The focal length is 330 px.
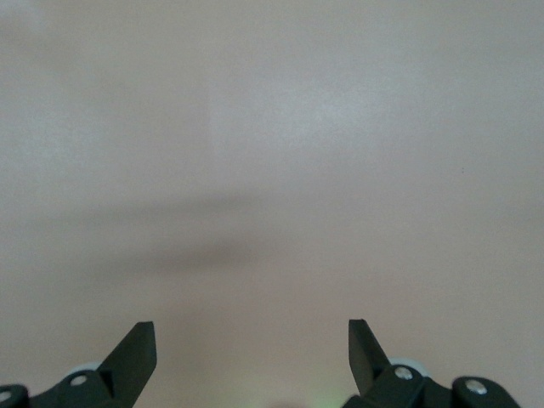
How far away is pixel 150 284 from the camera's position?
655mm

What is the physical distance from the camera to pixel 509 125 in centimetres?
60.9

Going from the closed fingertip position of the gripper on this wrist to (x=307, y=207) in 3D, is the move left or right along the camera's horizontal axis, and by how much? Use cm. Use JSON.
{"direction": "right", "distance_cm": 7.4}

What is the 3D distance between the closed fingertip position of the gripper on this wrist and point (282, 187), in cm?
47.1

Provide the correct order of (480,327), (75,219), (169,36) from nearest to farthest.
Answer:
(169,36), (75,219), (480,327)

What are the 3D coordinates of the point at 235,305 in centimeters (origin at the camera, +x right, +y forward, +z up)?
(-7.8, 66.6, -20.3)

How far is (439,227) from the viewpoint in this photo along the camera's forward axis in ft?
2.110

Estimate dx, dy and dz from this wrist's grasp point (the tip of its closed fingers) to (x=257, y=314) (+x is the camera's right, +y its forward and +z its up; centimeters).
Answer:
(-2.2, 50.7, -16.2)

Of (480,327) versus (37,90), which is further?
(480,327)

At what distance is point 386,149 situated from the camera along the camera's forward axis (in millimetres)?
614

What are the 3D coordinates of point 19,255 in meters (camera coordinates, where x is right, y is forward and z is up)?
(-0.501, 0.639, -0.098)

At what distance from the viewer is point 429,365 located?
0.698m

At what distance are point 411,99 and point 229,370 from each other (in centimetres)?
65.0

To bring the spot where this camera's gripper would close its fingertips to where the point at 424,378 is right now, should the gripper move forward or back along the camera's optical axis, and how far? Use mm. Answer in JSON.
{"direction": "back", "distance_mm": 61}

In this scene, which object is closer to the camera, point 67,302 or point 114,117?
point 114,117

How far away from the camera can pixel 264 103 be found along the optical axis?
596 mm

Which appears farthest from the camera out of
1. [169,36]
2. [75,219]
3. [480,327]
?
[480,327]

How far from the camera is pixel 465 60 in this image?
58.7cm

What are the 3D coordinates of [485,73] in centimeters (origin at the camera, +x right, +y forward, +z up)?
(38.4, 59.2, 24.0)

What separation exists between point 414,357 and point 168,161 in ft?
2.118

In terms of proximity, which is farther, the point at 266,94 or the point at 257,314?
the point at 257,314

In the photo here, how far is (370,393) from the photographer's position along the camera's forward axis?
0.088m

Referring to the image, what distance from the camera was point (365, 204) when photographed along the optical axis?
24.92 inches

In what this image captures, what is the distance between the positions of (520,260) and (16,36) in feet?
3.391

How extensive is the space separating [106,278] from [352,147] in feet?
1.784

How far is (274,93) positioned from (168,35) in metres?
0.210

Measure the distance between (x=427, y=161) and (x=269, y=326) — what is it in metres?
0.452
